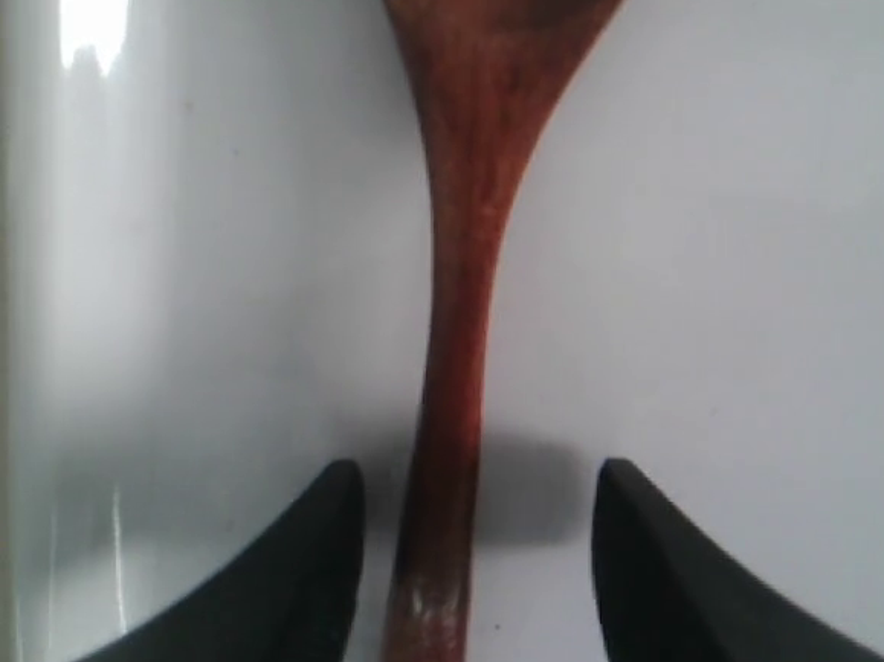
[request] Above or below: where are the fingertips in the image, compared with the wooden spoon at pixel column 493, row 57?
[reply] Below
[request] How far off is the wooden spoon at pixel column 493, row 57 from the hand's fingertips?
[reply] About 2.8in
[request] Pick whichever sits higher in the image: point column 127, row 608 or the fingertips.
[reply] The fingertips
